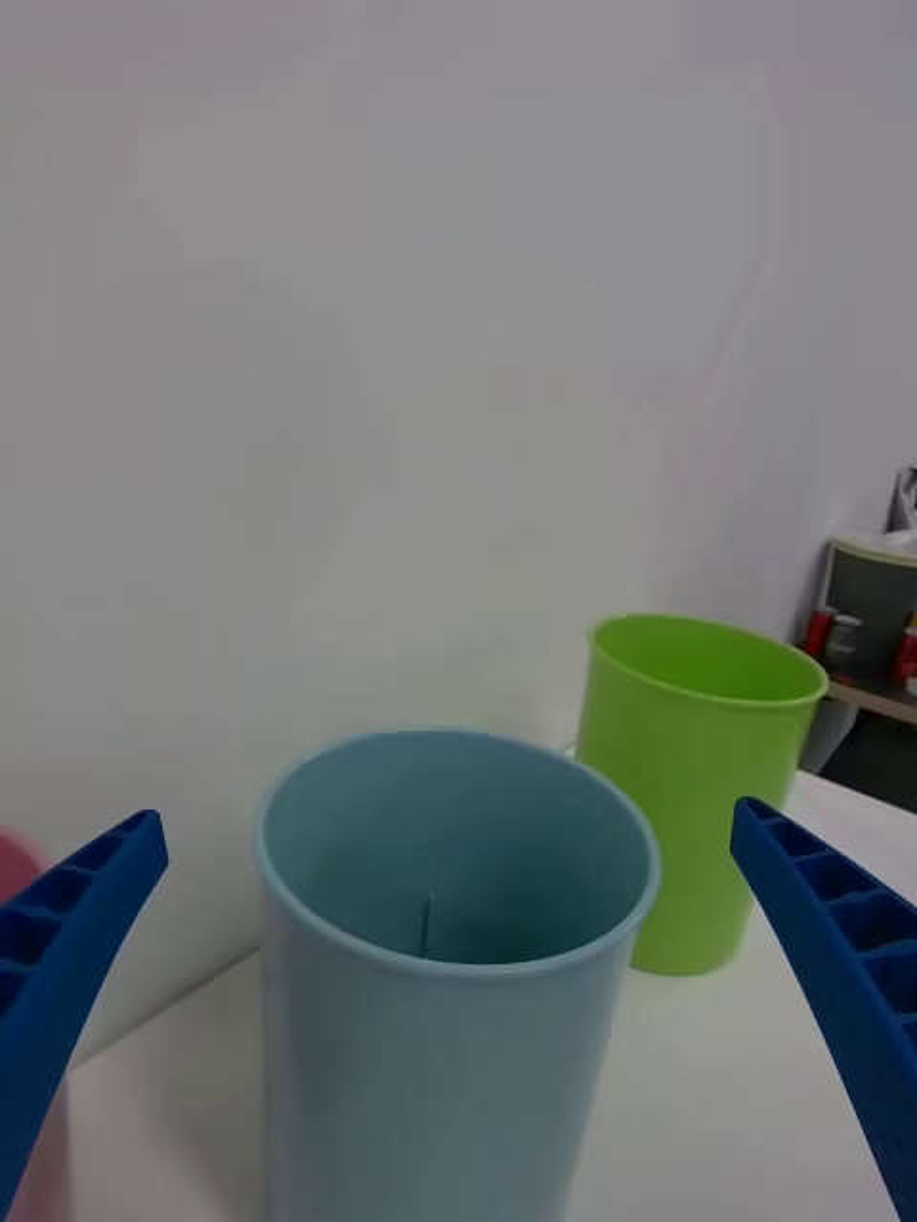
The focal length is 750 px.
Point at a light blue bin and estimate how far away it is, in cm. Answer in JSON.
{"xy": [449, 1030], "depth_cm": 24.4}
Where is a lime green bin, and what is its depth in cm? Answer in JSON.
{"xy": [698, 764], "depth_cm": 47.6}
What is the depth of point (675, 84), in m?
0.606
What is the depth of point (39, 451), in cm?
32.0
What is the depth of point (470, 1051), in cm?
25.0
